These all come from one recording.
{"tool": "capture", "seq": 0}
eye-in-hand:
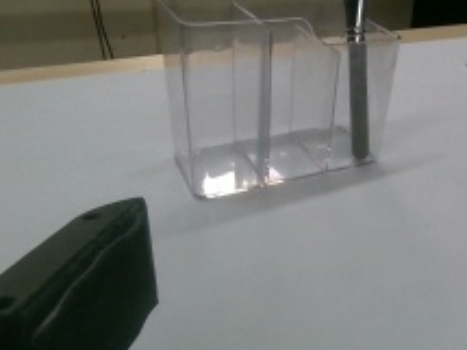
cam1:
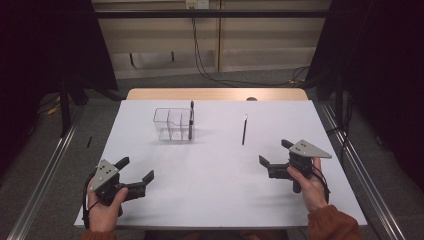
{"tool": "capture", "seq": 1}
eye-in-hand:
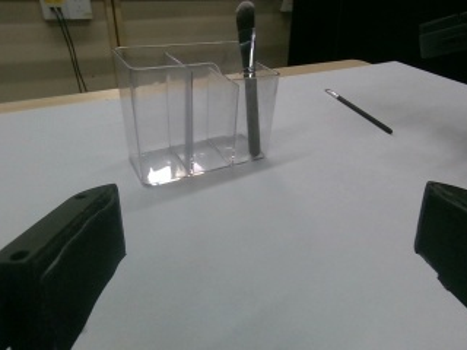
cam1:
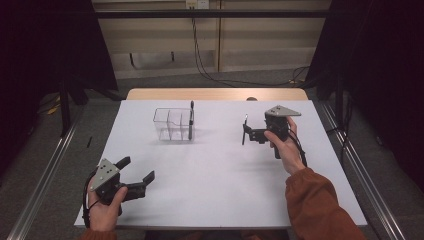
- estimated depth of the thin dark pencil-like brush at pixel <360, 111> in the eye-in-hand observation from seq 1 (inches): 17.0
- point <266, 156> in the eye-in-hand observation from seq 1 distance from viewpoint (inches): 12.7
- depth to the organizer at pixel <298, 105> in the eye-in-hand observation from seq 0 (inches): 10.4
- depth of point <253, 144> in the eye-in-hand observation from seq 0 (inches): 10.5
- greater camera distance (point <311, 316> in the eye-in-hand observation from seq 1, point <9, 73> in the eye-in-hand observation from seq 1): point <9, 73> in the eye-in-hand observation from seq 1
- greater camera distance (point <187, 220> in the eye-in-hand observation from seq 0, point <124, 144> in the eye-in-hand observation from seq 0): point <124, 144> in the eye-in-hand observation from seq 0
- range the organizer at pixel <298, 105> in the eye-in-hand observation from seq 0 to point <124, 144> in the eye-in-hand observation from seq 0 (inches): 5.1
